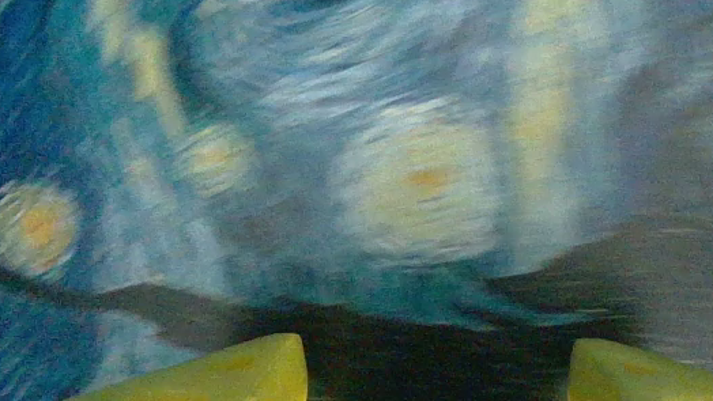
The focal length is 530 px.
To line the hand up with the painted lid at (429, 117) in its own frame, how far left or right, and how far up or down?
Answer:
left: 0.2 centimeters, up: 3.7 centimeters
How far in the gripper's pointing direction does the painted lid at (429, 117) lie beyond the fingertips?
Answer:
about 2.4 centimeters
